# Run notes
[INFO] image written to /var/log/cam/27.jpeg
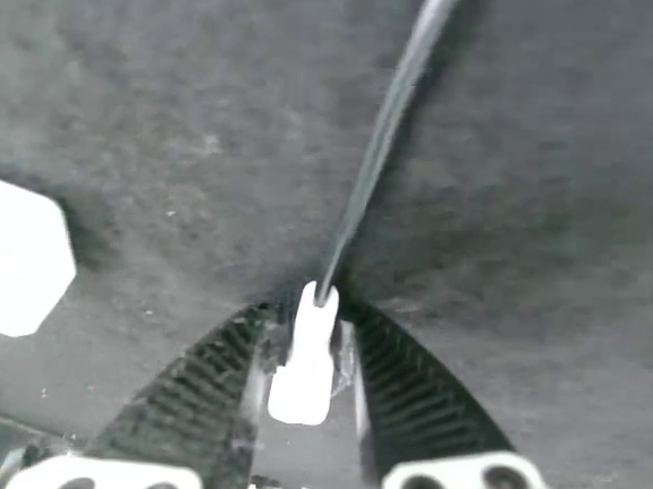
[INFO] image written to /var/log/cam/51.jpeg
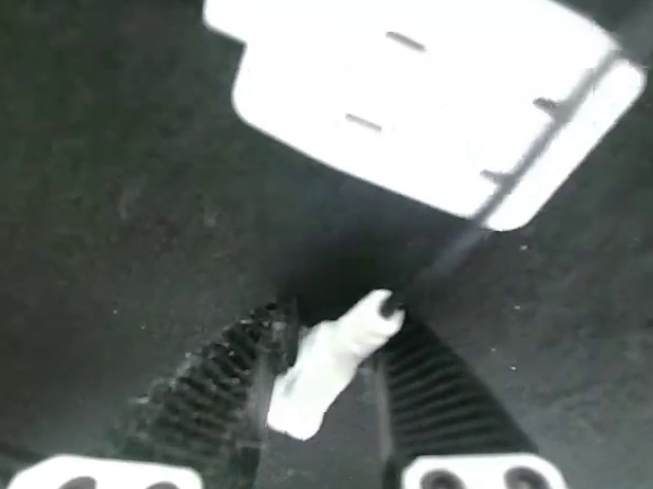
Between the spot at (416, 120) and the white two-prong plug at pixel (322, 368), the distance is 2.3 in.
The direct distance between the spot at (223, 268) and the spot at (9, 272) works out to 1.9 in.
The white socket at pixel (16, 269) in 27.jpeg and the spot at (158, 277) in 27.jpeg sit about 1.2 in from each other.
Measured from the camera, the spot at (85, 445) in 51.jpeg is 6.3 in away.
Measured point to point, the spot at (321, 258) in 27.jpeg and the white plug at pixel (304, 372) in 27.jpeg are 1.1 in apart.
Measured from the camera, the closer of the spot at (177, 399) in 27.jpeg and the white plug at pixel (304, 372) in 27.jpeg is the spot at (177, 399) in 27.jpeg.
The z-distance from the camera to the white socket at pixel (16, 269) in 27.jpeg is 4.0 in.
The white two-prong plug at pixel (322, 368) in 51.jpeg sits 4.5 in from the camera.
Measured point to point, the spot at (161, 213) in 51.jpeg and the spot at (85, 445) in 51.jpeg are 3.8 in apart.
